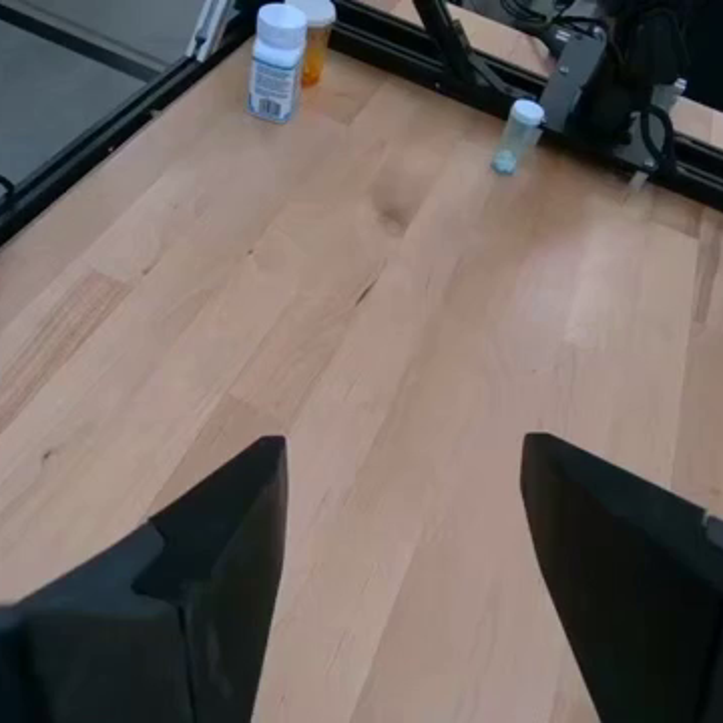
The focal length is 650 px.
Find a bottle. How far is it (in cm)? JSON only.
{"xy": [523, 129], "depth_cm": 55.8}
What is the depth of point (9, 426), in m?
0.36
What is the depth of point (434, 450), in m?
0.41
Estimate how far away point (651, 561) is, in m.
0.07
